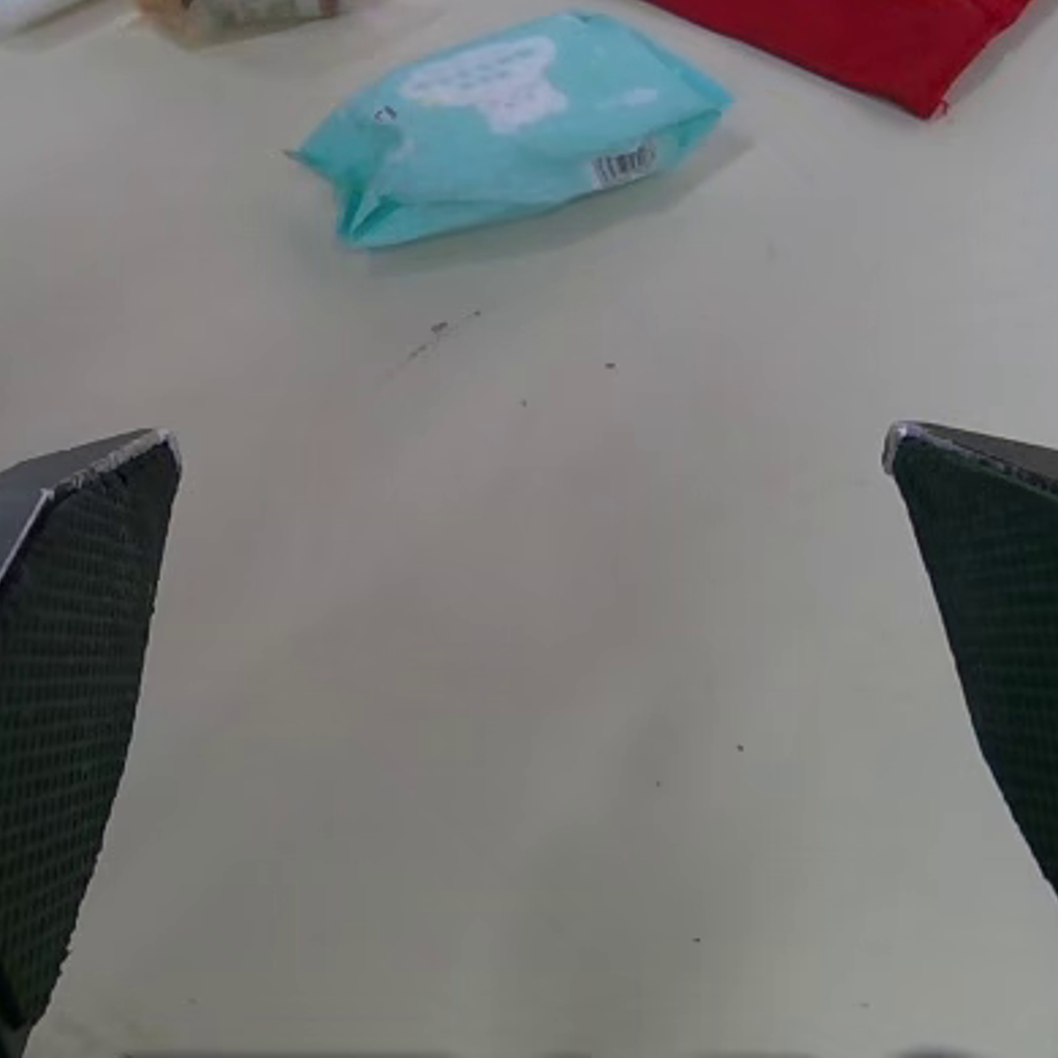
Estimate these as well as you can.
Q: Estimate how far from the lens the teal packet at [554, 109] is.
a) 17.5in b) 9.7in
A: b
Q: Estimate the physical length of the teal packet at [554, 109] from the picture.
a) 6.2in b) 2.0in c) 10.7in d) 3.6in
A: d
